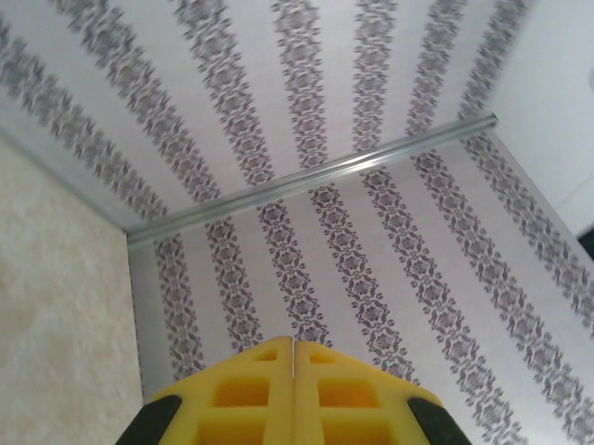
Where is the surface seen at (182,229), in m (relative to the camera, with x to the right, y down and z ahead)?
(-0.269, 0.010, 0.905)

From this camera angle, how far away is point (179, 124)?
0.672 metres

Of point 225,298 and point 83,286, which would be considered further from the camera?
point 225,298

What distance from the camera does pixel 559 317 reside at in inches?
28.33

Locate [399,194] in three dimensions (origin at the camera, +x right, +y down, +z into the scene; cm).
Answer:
(26.1, -7.5, 87.7)

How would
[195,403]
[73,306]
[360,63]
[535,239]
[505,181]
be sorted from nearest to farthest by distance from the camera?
[195,403] → [73,306] → [360,63] → [535,239] → [505,181]

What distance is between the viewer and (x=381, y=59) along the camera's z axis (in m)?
0.685

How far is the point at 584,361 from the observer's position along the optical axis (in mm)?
684

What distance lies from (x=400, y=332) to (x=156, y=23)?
0.692 m

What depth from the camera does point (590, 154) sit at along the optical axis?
2.496 feet

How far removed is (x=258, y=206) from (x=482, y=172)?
548 millimetres

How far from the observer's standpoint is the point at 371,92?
749mm

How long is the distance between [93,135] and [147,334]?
1.393 feet

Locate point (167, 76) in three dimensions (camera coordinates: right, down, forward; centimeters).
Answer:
(-19.7, -23.9, 58.1)

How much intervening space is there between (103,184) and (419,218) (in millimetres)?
693

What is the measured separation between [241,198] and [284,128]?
224 mm

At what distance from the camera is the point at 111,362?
2.032 feet

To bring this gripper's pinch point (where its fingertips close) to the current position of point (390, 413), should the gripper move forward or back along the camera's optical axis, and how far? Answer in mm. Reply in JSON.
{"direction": "back", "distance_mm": 34}

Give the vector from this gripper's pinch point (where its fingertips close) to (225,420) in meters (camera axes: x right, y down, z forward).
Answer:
(-0.011, -0.003, -0.035)

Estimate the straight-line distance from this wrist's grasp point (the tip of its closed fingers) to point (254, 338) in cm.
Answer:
71.4

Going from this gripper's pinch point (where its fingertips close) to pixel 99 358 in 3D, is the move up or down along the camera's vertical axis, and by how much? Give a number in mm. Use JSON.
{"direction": "down", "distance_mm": 183}

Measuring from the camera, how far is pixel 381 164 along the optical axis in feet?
3.008

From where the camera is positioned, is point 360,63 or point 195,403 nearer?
point 195,403

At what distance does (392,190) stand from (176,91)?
53.5 cm

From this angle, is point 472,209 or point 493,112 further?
point 493,112

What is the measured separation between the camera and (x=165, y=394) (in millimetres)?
65

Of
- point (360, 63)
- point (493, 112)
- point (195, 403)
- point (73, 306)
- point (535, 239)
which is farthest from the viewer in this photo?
point (493, 112)
